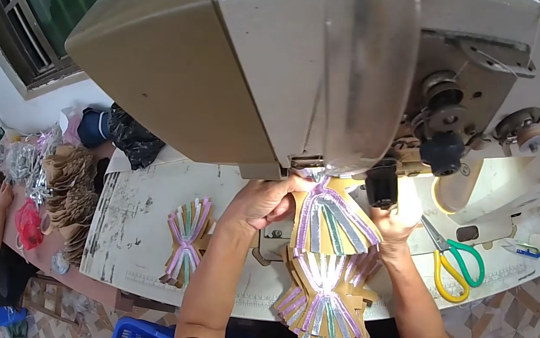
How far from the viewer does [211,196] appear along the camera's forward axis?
51.8cm

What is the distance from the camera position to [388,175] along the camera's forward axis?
0.496ft

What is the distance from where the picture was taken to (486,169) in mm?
280

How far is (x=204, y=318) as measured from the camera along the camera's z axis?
31.6cm

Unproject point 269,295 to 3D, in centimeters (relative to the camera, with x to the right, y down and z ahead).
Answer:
(-0.3, 21.3, 40.5)

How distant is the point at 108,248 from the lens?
1.620 ft

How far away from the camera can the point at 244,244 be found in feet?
1.062

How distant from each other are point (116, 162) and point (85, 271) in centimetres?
29.4

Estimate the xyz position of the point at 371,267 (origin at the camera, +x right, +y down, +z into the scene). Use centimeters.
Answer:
(16.1, 16.3, 38.5)

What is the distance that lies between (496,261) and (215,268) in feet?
1.598

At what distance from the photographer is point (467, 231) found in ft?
1.240

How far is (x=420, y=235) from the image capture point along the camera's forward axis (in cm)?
40.1

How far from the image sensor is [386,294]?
0.368 meters

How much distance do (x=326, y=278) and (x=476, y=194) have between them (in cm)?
26.7

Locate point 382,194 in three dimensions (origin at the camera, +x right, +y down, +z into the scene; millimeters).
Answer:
(69, 17, 151)
